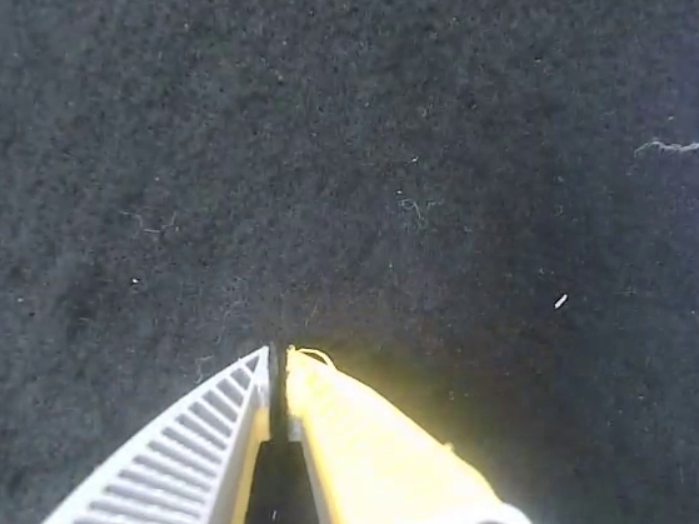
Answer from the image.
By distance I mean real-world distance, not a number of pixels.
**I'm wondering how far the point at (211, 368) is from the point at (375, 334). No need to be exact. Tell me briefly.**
42 millimeters or so.

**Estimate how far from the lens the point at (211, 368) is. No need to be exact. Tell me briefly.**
About 140 millimeters.

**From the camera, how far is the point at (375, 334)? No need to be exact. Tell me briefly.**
Approximately 145 millimeters.

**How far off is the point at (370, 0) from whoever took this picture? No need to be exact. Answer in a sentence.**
It's roughly 153 millimeters from the lens.

